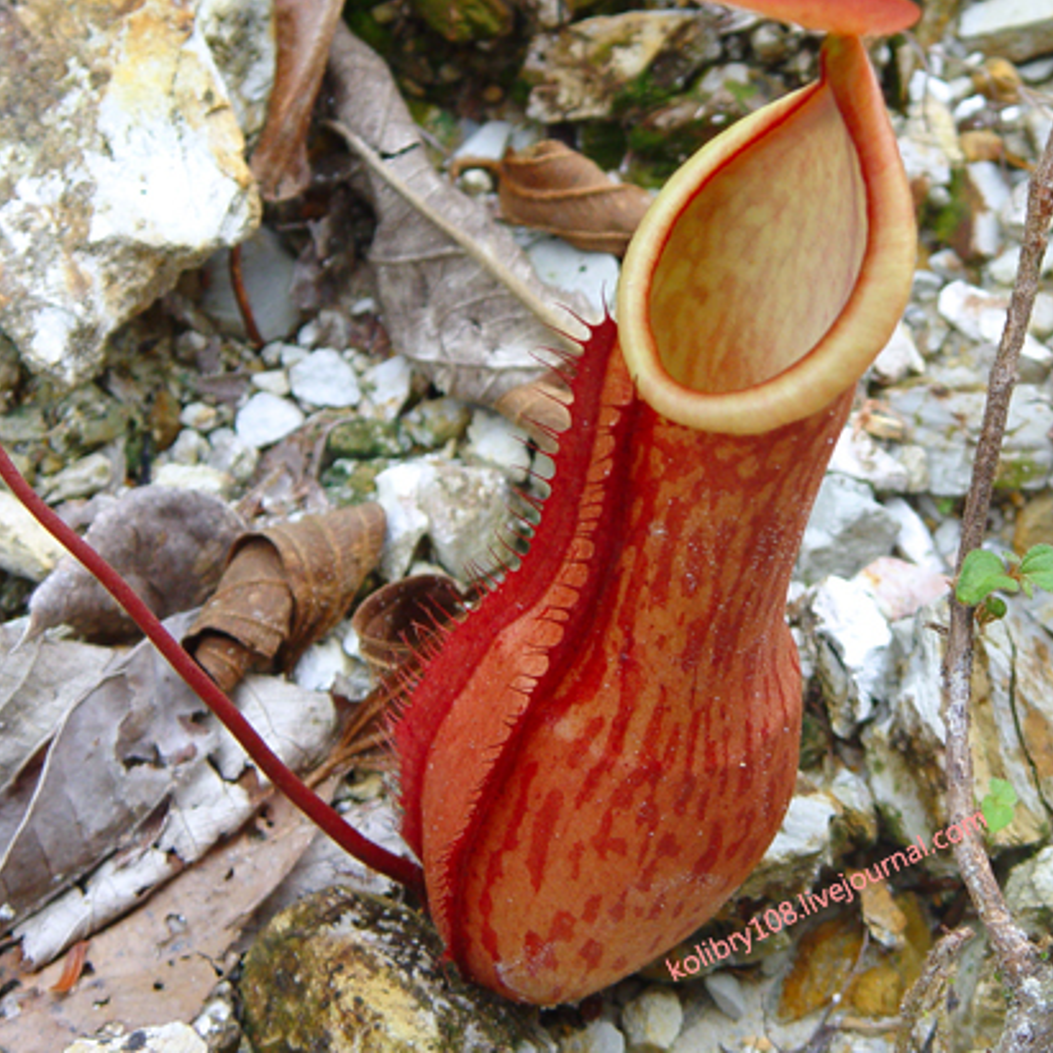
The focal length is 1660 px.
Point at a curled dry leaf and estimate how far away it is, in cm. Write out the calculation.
Location: (436, 265)
Edges: (339, 29), (511, 388)
Size in pixels = sqrt((511 - 339)**2 + (388 - 29)**2) = 398 px
Actual size ~ 4.8 cm
Depth = focal length * actual size / size in pixels = 1660 * 4.8 / 398 = 20.0 cm
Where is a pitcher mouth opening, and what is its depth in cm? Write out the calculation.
Location: (775, 262)
Edges: (682, 421), (872, 73)
Size in pixels = sqrt((872 - 682)**2 + (421 - 73)**2) = 396 px
Actual size ~ 3.2 cm
Depth = focal length * actual size / size in pixels = 1660 * 3.2 / 396 = 13.4 cm
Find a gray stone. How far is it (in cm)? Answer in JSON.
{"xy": [67, 29], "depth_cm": 18.5}
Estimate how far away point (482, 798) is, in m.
0.142
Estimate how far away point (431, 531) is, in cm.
19.0
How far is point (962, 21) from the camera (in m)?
0.241
